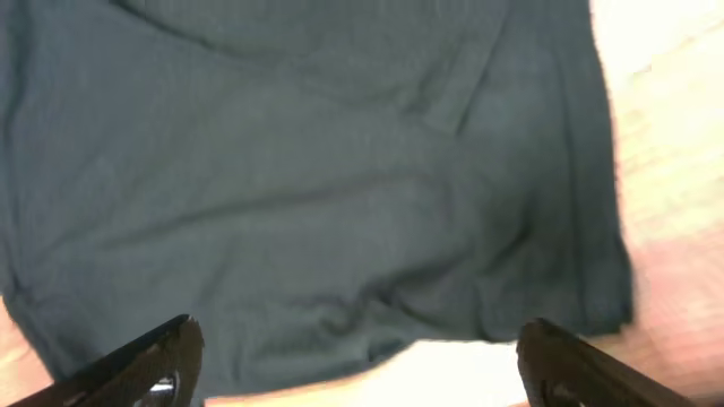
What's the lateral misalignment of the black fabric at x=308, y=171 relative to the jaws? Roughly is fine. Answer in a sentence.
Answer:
Relative to the jaws, the side-to-side position of the black fabric at x=308, y=171 is 0.04 m left.
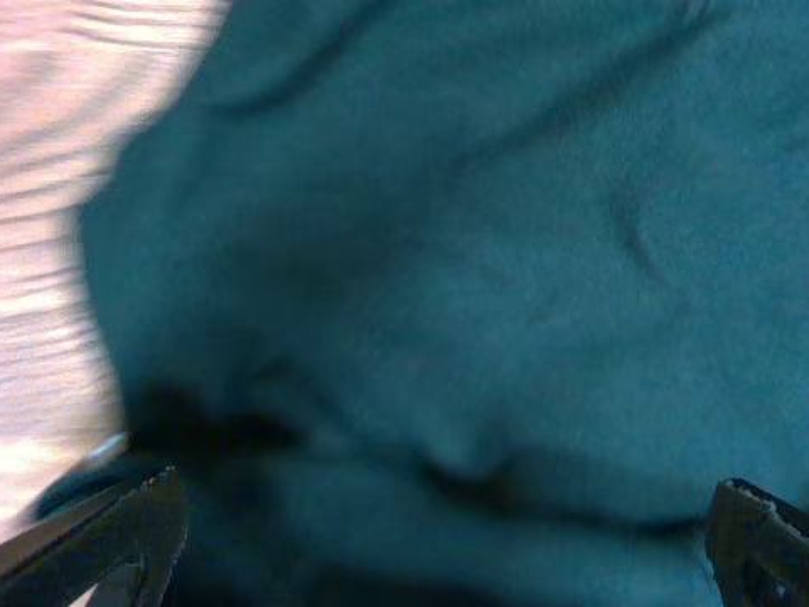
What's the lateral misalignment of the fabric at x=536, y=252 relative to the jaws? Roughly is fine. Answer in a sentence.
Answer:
Relative to the jaws, the side-to-side position of the fabric at x=536, y=252 is 0.03 m right.
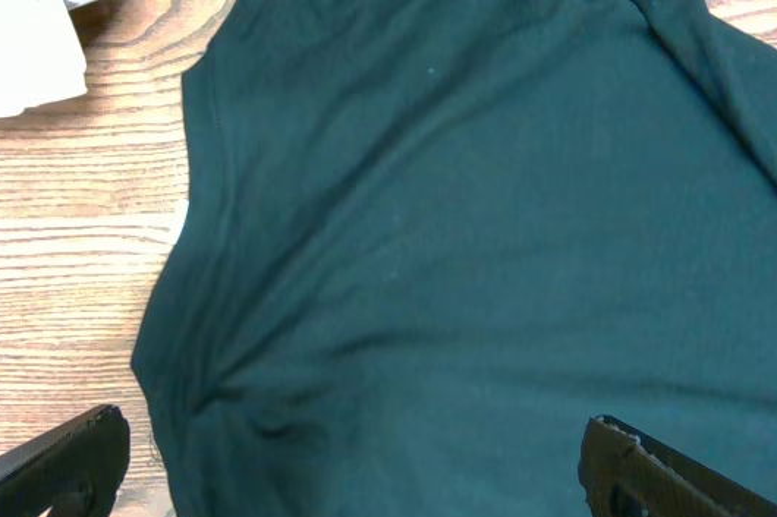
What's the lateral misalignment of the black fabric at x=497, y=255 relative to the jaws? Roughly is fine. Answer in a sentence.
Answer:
Relative to the jaws, the side-to-side position of the black fabric at x=497, y=255 is 0.09 m right.
